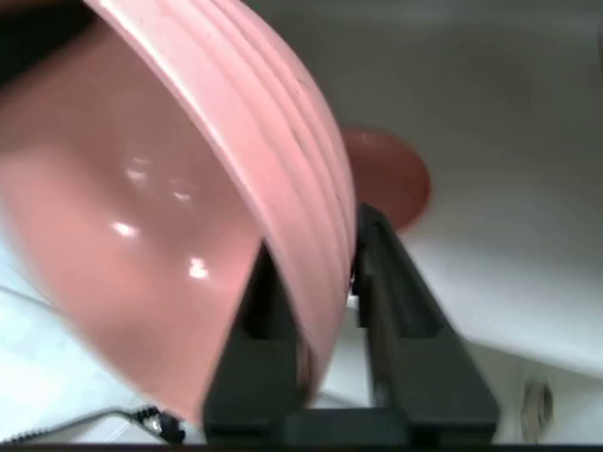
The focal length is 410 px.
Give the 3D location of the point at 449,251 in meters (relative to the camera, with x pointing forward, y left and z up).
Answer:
(0.333, -0.120, -0.021)

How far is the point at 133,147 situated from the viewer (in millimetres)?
148

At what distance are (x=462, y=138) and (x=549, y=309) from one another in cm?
18.6

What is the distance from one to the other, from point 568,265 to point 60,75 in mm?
344

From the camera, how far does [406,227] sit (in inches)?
14.11

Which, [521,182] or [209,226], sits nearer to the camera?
[209,226]

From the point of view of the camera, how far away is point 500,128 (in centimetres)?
40.6

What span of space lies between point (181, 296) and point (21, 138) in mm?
78

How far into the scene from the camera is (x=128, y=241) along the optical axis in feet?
0.511

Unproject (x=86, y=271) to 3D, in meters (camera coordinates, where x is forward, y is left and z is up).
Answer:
(0.151, 0.080, -0.017)

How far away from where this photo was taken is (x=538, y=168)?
37.0 centimetres

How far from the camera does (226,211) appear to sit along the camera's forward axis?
0.493 ft

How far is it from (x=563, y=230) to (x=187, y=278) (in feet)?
1.011

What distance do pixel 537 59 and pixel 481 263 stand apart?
29.0 cm

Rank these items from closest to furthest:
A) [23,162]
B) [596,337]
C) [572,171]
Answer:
1. [23,162]
2. [596,337]
3. [572,171]

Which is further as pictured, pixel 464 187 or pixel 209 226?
pixel 464 187

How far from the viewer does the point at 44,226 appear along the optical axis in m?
0.144

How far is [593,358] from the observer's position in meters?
0.272

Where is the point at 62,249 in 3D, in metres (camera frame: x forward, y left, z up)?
(0.148, 0.088, -0.009)

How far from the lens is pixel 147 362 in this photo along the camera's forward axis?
0.145m

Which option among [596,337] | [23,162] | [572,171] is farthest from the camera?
[572,171]

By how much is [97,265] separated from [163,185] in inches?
1.55

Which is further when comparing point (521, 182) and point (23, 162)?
point (521, 182)
